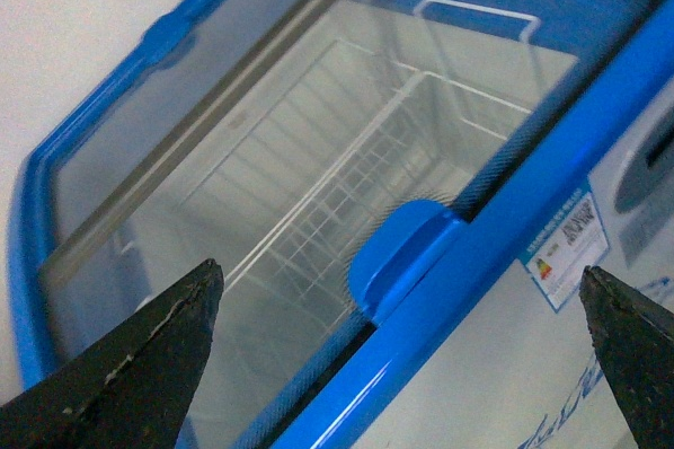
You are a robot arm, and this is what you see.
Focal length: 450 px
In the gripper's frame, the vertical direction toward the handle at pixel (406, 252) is down.
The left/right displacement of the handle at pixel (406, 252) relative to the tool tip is 14 mm right.
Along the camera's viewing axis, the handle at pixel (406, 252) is 224 mm out.
